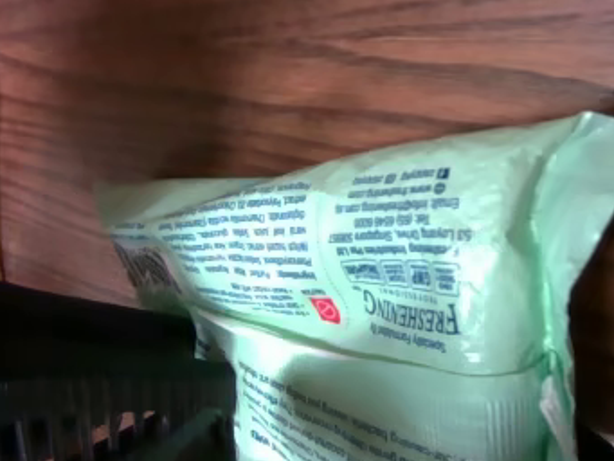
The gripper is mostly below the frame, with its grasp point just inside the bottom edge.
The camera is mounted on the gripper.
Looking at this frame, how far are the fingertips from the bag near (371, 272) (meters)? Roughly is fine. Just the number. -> 0.03
